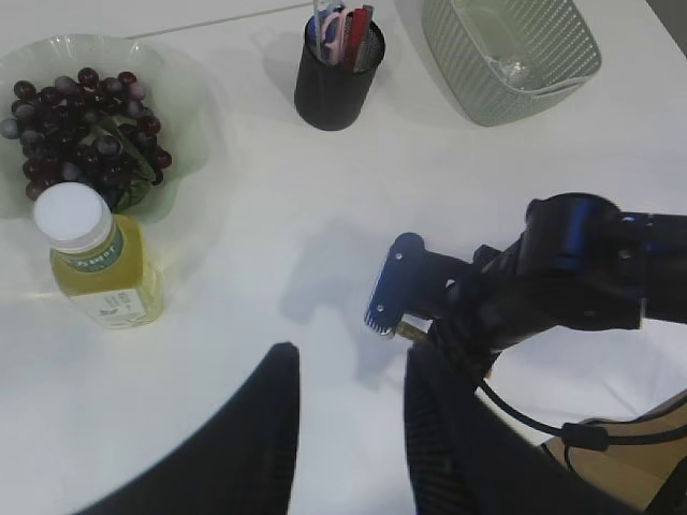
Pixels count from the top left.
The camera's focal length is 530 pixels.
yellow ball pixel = can't see any yellow ball
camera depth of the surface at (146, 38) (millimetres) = 608
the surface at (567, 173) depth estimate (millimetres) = 655
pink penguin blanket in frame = nope
